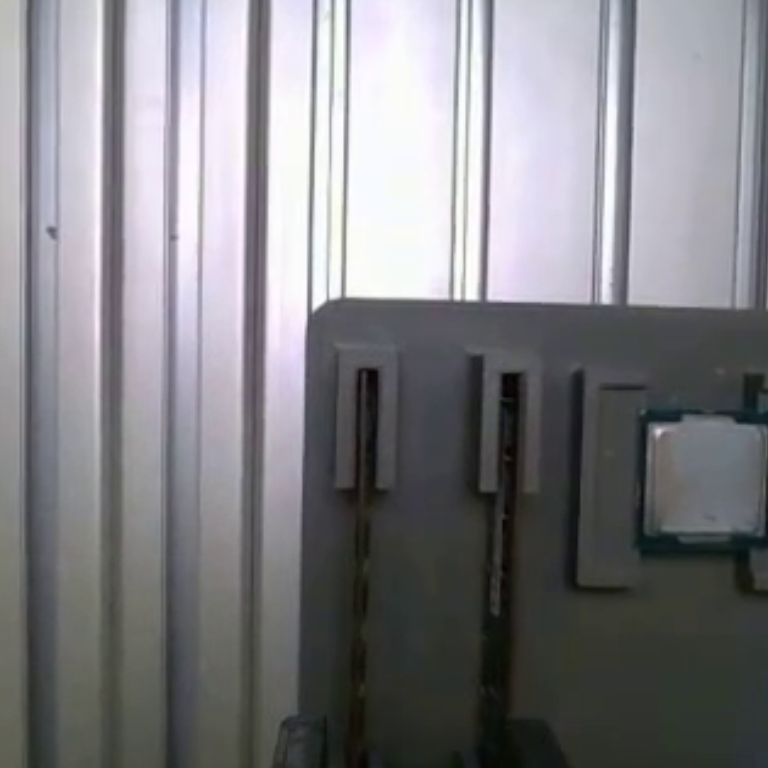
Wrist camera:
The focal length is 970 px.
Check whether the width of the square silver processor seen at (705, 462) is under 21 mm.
no

